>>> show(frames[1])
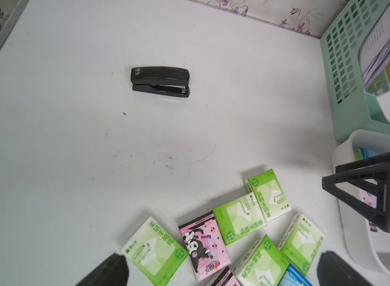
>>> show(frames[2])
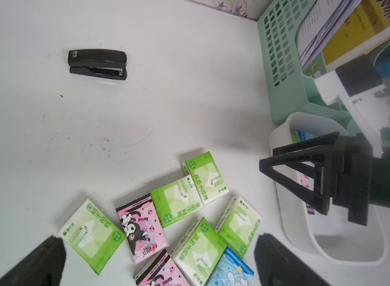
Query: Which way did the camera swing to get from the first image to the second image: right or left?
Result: right
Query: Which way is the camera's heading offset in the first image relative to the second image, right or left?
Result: left
